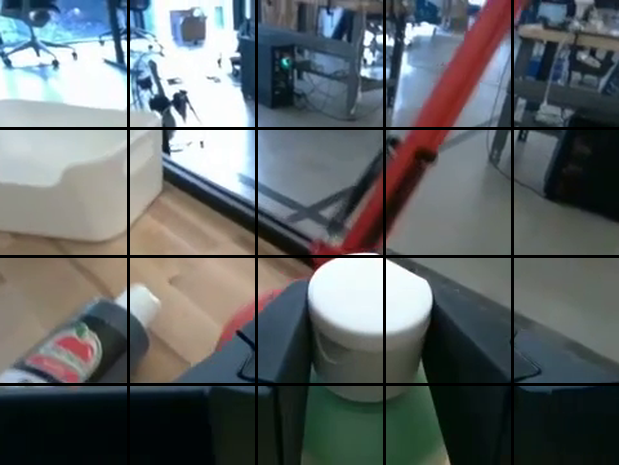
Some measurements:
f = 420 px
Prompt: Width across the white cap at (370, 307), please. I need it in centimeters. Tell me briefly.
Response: The estimated width of the white cap at (370, 307) is 2.3 centimetres.

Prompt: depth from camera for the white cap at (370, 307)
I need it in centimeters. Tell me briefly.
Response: From the lens, the white cap at (370, 307) is about 8.6 centimetres away.

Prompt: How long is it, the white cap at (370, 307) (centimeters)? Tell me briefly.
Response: The real-world length of the white cap at (370, 307) comes to approximately 3.3 centimetres.

